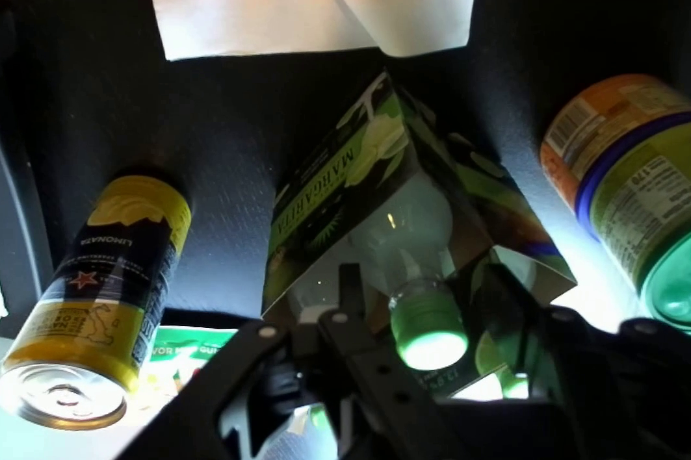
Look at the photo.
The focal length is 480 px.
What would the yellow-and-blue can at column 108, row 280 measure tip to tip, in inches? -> I'd say 5.7in.
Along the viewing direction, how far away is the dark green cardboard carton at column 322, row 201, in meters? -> The dark green cardboard carton at column 322, row 201 sits about 0.232m away.
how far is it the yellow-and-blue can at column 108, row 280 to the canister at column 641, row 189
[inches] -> Somewhere around 10.1in.
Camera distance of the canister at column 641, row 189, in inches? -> Maybe 8.8in.
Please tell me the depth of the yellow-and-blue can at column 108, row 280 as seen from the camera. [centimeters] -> It's roughly 23.2cm from the lens.
